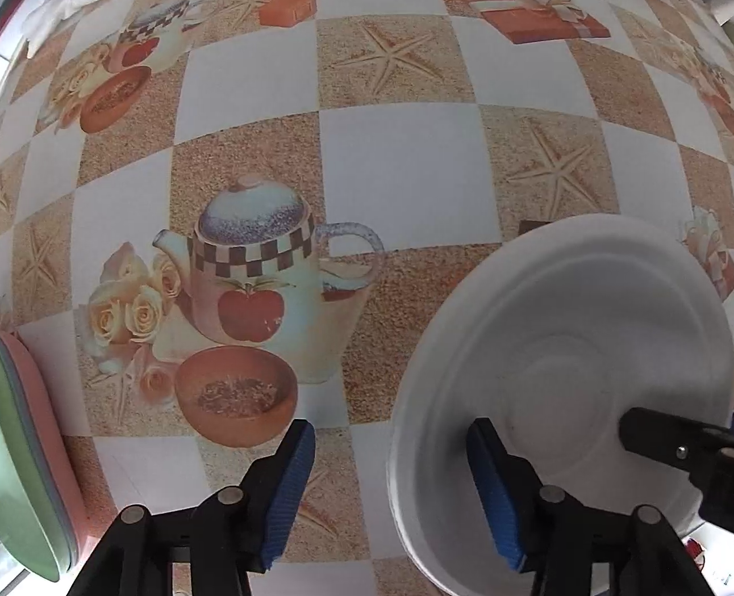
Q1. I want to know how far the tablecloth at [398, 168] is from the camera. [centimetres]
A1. Depth: 13.0 cm.

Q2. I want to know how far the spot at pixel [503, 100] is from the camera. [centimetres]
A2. I'd say 13.1 cm.

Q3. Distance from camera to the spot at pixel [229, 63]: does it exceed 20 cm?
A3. No.

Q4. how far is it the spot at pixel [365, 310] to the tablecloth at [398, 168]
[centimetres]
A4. Straight line: 5.7 cm.

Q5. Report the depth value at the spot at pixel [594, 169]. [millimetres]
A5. It's about 130 mm away.

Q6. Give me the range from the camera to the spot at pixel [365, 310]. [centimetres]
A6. I'd say 13.1 cm.

